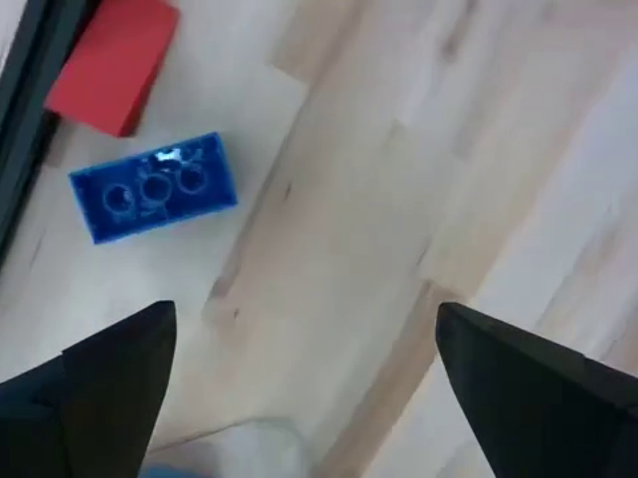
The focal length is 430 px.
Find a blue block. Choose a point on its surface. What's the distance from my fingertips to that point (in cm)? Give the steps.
Where the fingertips would meet: pixel (308, 318), depth ~ 11.0 cm
Blue block: pixel (153, 201), depth ~ 17.5 cm
Forward = object depth - fingertip depth = 17.5 - 11.0 = 6.5 cm
Right of the fingertips ~ -5.7 cm
Down from the fingertips ~ -3.6 cm
Straight-line distance = sqrt(forward**2 + right**2 + down**2) = sqrt(6.5**2 + (-5.7)**2 + (-3.6)**2) = 9.4 cm
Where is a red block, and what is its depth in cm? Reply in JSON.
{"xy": [114, 65], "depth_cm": 16.3}
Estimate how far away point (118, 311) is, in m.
0.21
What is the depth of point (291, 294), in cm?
22.0
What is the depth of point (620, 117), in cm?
21.6
